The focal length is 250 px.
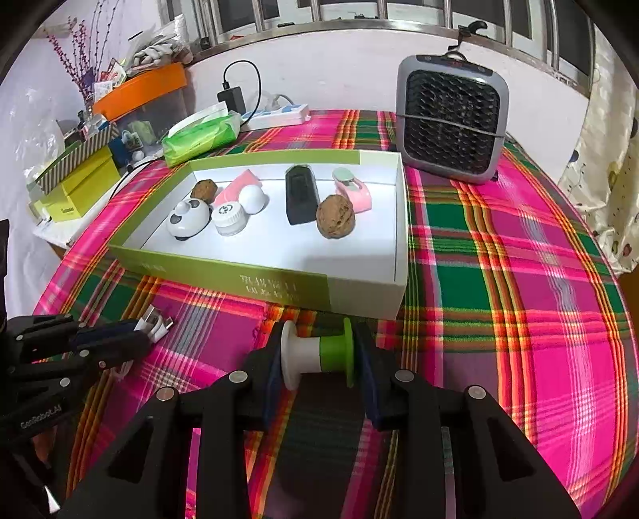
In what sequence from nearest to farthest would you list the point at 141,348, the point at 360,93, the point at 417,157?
the point at 141,348 < the point at 417,157 < the point at 360,93

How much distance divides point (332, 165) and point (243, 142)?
0.756ft

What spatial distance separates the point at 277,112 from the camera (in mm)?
386

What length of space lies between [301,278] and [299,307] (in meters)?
0.030

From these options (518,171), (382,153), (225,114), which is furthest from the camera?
(225,114)

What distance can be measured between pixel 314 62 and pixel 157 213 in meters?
0.462

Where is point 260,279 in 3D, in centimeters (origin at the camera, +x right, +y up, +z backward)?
(-3.1, -0.6, -13.0)

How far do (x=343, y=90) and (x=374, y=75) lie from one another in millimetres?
81

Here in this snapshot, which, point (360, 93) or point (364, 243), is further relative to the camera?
point (360, 93)

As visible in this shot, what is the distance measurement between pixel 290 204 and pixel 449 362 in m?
0.157

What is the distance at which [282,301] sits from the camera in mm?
144

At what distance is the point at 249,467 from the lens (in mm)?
88

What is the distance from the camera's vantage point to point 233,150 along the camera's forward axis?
13.34 inches

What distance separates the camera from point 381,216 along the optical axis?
0.192 m

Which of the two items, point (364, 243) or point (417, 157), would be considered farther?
point (417, 157)

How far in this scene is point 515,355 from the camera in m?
0.105

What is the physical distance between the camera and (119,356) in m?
0.106

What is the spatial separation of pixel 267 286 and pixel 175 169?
1.107 feet

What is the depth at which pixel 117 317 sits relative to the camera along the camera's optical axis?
6.07 inches

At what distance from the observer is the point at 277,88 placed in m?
0.463

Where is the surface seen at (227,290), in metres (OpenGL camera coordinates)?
(-0.059, -0.015, -0.152)

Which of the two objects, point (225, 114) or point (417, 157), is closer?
point (417, 157)

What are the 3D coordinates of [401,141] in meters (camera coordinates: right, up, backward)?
(0.089, 0.132, -0.223)
